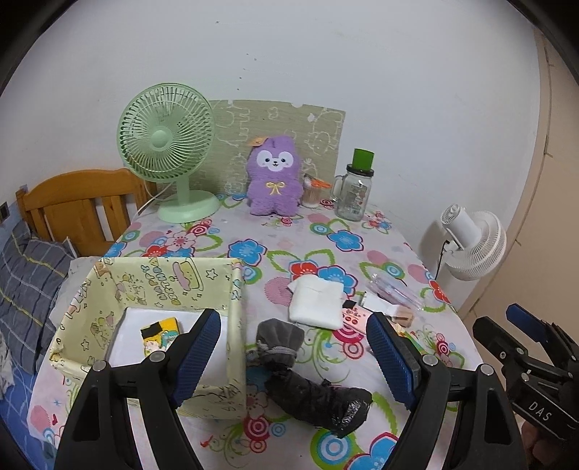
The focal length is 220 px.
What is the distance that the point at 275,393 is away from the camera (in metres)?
0.19

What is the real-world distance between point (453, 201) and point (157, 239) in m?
1.02

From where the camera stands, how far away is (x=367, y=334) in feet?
0.36

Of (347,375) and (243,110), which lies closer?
(347,375)

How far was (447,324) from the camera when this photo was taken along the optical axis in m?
0.31

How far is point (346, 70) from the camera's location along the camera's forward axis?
1.473ft

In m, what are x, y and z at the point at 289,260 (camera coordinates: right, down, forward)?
(-0.004, 0.015, 0.409)

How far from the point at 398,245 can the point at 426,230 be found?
42.2 centimetres

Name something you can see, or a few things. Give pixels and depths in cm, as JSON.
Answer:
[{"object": "tabletop", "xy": [362, 231], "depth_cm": 53.1}, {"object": "folded white cloth", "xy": [316, 300], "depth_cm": 30.3}, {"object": "purple plush toy", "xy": [273, 180], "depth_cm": 51.1}, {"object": "small yellow packet", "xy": [159, 334], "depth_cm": 21.4}, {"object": "pale yellow cartoon-printed fabric box", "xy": [156, 285], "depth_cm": 23.8}]

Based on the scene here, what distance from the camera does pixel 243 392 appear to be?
14.5 cm

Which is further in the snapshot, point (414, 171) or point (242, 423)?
point (414, 171)

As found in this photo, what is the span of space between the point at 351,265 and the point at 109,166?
78.3cm

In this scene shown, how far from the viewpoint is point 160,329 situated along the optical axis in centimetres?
21.9

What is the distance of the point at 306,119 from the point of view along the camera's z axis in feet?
1.76

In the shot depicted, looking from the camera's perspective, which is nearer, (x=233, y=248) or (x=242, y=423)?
(x=242, y=423)

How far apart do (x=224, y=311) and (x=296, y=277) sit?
14.1 cm

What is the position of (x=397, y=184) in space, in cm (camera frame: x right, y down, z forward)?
(35.8, -22.9, 67.0)

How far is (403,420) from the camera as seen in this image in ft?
0.60
